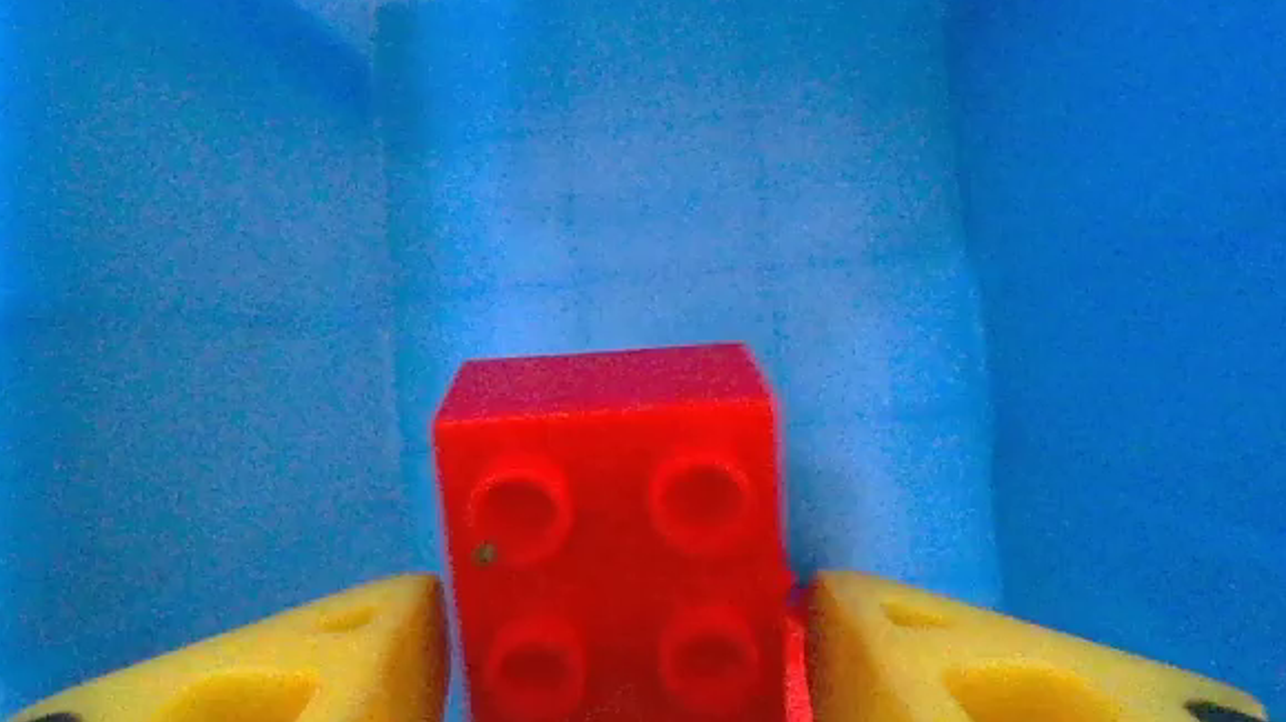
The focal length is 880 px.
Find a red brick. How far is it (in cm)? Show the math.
Pixel: (611, 578)
Endpoints: (453, 601), (794, 578)
Size in pixels = √((794 − 453)² + (601 − 578)²) = 342 px
Real size ≈ 3.4 cm
Depth = focal length × real size ÷ size in pixels = 880 × 3.4 ÷ 342 = 8.7 cm
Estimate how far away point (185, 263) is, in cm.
12.0
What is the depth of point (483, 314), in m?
0.191
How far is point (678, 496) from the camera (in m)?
0.086
